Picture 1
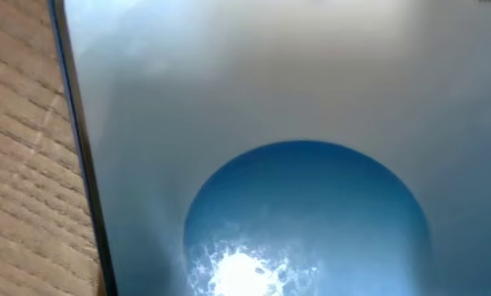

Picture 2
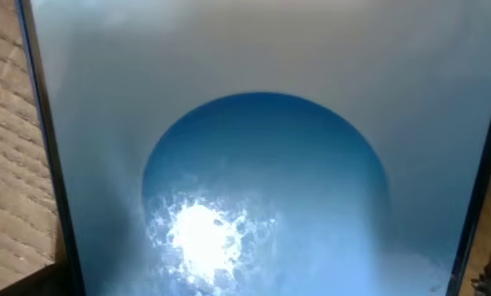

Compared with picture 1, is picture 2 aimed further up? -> no
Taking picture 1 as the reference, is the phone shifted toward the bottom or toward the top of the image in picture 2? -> toward the top
